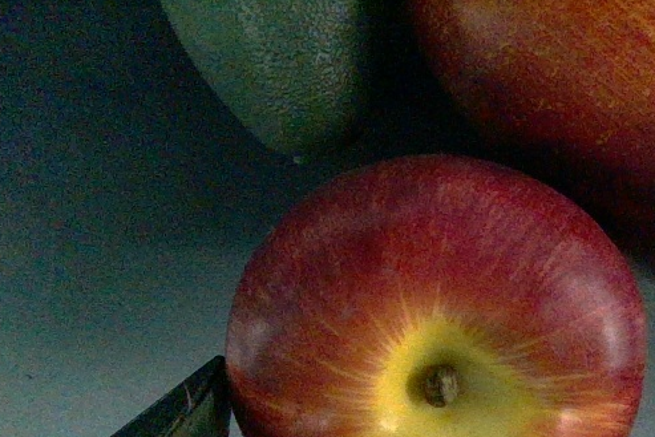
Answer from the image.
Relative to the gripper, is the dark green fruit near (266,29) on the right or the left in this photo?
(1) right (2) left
(2)

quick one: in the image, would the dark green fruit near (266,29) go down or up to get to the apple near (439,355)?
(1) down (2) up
(1)

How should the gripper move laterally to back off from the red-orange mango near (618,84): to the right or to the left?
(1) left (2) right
(1)

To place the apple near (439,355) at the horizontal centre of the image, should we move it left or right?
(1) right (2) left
(2)

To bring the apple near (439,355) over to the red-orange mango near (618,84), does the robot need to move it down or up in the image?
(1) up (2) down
(1)

